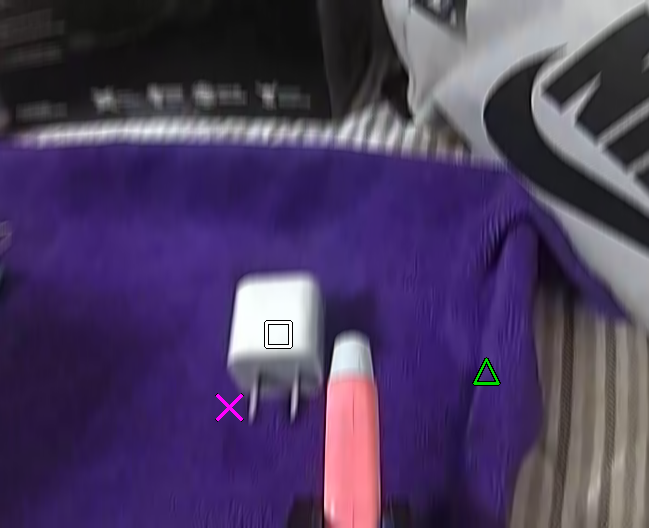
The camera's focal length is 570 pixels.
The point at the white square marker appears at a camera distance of 16.6 cm.
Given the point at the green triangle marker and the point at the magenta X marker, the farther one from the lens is the point at the magenta X marker.
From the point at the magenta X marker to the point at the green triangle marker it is 8.3 cm.
